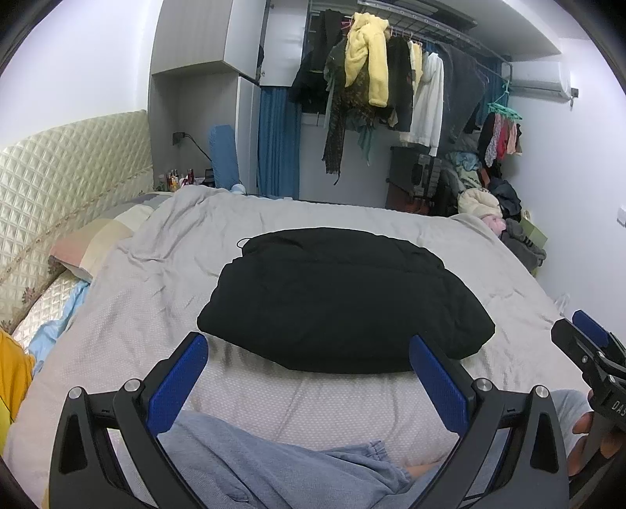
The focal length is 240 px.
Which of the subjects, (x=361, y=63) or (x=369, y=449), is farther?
(x=361, y=63)

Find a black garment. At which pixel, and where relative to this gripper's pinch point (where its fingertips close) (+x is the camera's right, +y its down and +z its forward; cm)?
(337,297), offset (4.5, 1.7, 24.6)

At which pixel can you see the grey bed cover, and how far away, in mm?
(157, 274), 551 mm

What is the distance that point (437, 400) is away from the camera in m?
0.08

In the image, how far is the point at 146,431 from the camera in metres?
0.05

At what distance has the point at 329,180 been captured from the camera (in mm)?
2508

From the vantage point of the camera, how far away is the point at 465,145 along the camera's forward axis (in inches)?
67.04

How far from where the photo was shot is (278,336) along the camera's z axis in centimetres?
34.3

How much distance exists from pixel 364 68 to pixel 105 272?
5.278 ft

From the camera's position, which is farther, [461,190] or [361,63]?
[461,190]

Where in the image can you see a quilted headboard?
[58, 175]

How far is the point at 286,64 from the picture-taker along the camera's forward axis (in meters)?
1.67

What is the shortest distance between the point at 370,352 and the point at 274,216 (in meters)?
0.75

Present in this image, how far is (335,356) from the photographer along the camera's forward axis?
0.35 metres

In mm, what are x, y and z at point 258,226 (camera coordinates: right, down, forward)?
(-188, -140, 884)

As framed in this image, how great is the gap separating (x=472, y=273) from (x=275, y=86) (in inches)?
87.62

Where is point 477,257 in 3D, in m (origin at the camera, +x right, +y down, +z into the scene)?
(0.693, -0.027, 0.813)

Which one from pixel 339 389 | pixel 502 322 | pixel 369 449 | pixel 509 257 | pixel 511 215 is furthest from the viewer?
pixel 511 215

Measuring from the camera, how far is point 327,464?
236mm

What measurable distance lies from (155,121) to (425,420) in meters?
1.75
